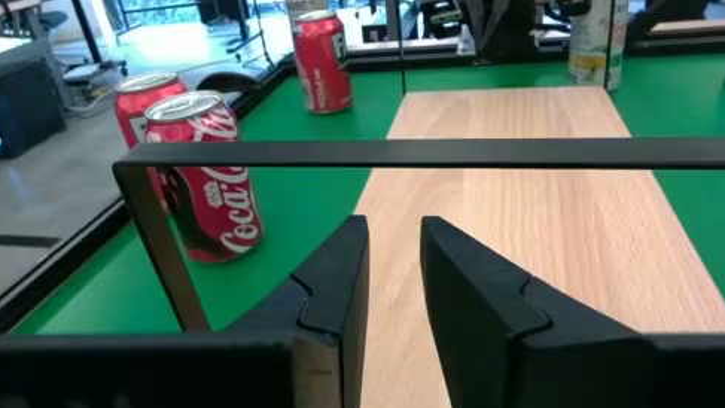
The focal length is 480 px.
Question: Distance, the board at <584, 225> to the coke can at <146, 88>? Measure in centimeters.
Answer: 34.7

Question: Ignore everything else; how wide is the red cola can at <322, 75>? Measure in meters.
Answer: 0.059

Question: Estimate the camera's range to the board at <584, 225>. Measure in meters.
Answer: 0.279

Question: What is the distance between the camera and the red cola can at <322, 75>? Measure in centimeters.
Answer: 60.0

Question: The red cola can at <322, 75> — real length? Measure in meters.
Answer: 0.123

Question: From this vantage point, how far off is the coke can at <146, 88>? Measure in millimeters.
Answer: 406

